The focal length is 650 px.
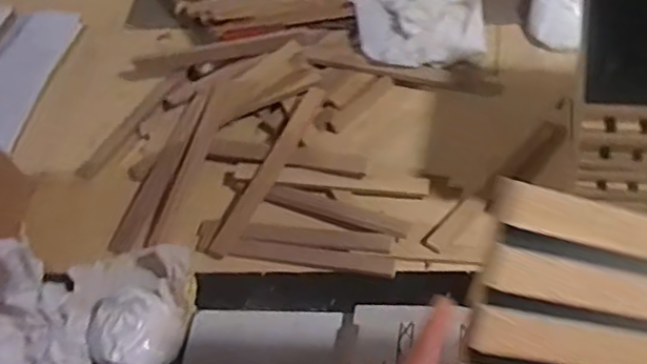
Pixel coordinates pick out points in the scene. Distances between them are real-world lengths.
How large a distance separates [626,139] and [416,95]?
34.2cm

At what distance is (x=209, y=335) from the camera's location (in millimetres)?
703

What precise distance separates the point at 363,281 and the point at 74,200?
15.81 inches

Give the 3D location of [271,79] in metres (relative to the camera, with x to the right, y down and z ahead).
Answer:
(-0.055, -0.126, 0.883)

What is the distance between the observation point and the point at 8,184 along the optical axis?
2.608ft

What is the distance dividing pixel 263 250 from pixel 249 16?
1.186ft

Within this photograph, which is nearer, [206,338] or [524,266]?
[524,266]

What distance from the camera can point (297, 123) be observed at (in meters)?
0.82

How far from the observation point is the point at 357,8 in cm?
90.0

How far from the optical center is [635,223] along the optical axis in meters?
0.30

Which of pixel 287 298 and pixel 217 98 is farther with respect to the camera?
pixel 217 98

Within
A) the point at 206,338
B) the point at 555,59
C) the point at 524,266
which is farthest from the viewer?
the point at 555,59

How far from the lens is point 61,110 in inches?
38.68

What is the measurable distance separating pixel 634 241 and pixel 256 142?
0.64 meters

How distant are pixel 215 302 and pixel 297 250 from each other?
0.10m

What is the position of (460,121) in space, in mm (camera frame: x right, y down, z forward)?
(173, -75, 807)

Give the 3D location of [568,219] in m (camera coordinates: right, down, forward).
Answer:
(0.118, 0.017, 0.297)

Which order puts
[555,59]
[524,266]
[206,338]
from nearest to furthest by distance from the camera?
1. [524,266]
2. [206,338]
3. [555,59]

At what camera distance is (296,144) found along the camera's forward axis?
821mm

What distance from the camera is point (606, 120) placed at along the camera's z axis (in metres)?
0.55

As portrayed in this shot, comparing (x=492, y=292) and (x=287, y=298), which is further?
(x=287, y=298)

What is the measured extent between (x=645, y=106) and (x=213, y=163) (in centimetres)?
51.5

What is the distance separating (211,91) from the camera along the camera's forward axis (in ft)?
2.84
